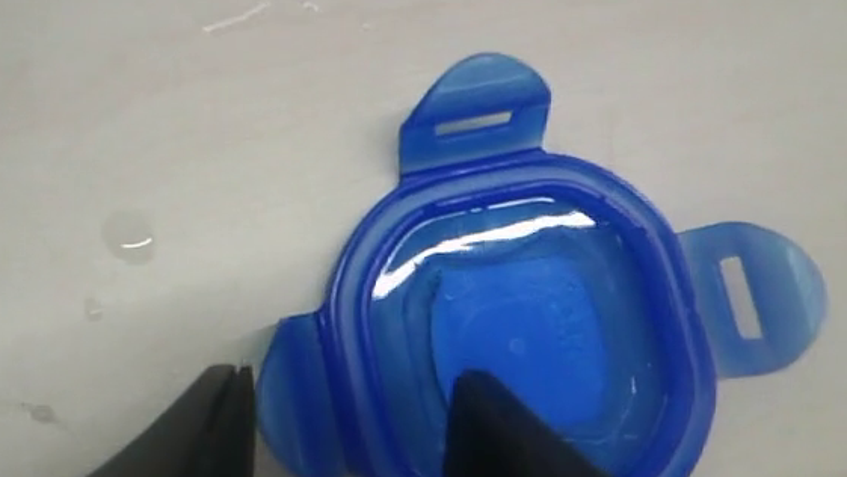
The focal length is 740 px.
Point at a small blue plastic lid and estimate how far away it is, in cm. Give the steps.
Location: (512, 261)
Endpoints: (355, 232), (696, 459)
Span in the image = √((696 - 355)² + (459 - 232)²) = 410 px
True span ≈ 8.8 cm
Depth = focal length × true span / span in the image = 740 × 8.8 / 410 = 15.9 cm
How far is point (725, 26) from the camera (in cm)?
19.0
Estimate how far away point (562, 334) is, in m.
0.168
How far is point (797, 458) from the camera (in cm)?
17.6
